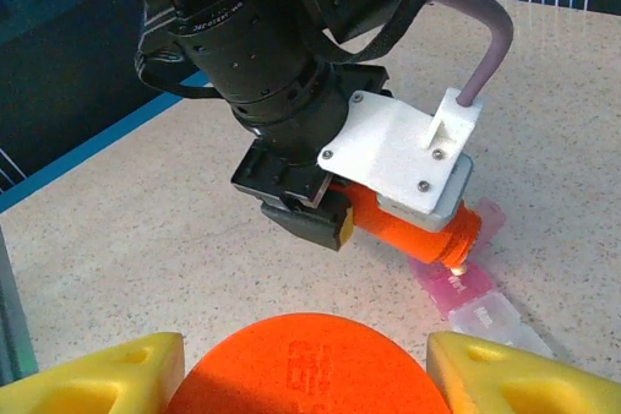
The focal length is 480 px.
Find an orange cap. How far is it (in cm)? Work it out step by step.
Location: (311, 388)
Edge pixels: (178, 390), (437, 390)
Size in the image = 437 - 178 = 259 px
Physical size ~ 4.2 cm
Distance = focal length * physical size / size in the image = 480 * 4.2 / 259 = 7.8 cm
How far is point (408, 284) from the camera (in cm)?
37.2
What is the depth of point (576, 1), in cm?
58.0
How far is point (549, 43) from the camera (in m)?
0.549
